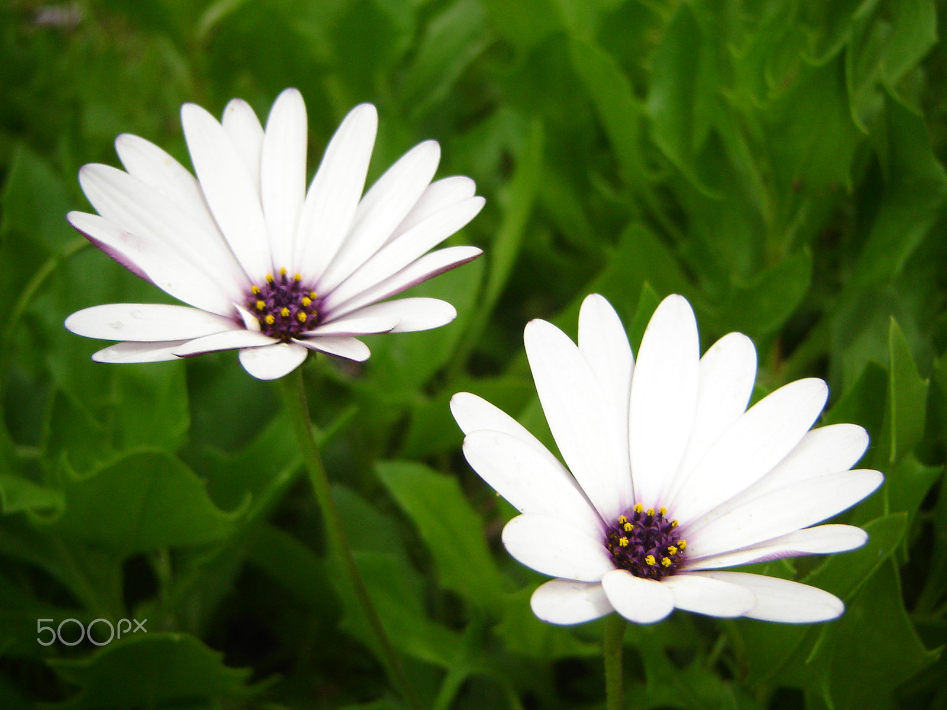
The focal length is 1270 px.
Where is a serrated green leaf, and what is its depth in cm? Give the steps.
Pixel: (445, 529)
Edges: (400, 461), (496, 609)
Size in the image = sqrt((496 - 400)**2 + (609 - 461)**2) = 176 px
Real size ~ 3.3 cm
Depth = focal length * real size / size in the image = 1270 * 3.3 / 176 = 23.8 cm
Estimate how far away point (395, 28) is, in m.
0.300
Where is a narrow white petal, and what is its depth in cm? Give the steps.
Pixel: (662, 397)
Edges: (648, 506), (677, 296)
Size in the image = sqrt((677 - 648)**2 + (506 - 296)**2) = 212 px
Real size ~ 3.0 cm
Depth = focal length * real size / size in the image = 1270 * 3.0 / 212 = 18.0 cm
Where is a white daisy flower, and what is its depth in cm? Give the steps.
Pixel: (667, 473)
Edges: (451, 408), (864, 533)
Size in the image = sqrt((864 - 451)**2 + (533 - 408)**2) = 432 px
Real size ~ 5.9 cm
Depth = focal length * real size / size in the image = 1270 * 5.9 / 432 = 17.3 cm
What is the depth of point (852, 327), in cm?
24.3
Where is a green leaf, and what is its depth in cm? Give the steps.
Pixel: (142, 504)
Edges: (66, 499), (241, 512)
Size in the image = sqrt((241 - 66)**2 + (512 - 499)**2) = 175 px
Real size ~ 2.9 cm
Depth = focal length * real size / size in the image = 1270 * 2.9 / 175 = 21.0 cm
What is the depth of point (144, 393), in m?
0.238
